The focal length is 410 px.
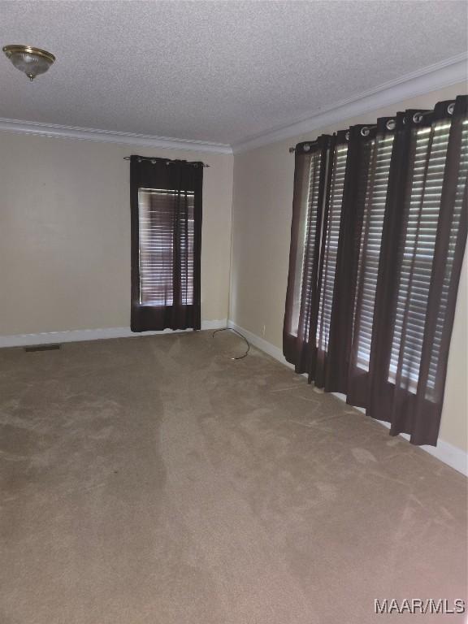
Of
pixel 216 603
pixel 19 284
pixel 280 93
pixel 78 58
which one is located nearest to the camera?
pixel 216 603

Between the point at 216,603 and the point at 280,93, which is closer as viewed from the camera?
the point at 216,603

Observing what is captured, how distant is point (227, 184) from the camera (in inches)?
207

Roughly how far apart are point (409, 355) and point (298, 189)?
74.2 inches

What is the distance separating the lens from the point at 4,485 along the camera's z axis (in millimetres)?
2305

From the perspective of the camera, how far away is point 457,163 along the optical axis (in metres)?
2.38

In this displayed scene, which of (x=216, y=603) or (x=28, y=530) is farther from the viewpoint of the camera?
(x=28, y=530)

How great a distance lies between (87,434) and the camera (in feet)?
9.45

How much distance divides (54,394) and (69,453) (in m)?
0.98

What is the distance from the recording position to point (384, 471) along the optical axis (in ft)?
8.39

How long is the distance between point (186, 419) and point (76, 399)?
0.99 metres

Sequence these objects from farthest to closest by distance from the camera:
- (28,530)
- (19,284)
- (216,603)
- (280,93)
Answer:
(19,284) > (280,93) > (28,530) > (216,603)

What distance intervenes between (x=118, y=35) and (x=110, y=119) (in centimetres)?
187

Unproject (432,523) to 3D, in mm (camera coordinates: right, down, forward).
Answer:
(1036, 1103, 2131)

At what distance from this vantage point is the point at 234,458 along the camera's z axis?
2.65 meters

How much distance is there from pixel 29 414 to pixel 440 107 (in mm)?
3521

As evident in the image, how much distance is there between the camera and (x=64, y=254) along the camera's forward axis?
468cm

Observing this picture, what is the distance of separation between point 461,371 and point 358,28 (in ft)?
6.65

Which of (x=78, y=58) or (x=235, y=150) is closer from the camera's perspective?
(x=78, y=58)

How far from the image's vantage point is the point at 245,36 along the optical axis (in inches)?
84.9

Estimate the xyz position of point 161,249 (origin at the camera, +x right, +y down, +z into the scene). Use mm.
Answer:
(-881, -753, 4953)

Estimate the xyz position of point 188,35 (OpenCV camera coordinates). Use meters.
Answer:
(-0.24, -1.47, 2.17)

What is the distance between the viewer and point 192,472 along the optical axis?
250cm
